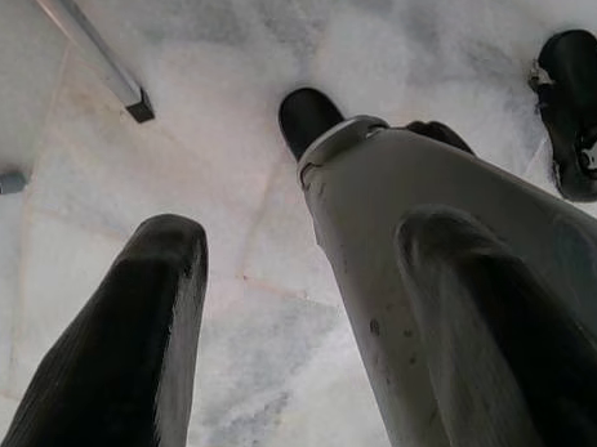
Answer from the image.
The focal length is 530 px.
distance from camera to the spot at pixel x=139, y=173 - 24.1 in
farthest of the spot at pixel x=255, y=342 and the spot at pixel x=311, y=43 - the spot at pixel x=255, y=342
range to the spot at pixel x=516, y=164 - 24.7 in
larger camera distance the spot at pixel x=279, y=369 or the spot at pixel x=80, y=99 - the spot at pixel x=279, y=369
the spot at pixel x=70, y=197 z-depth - 24.3 in
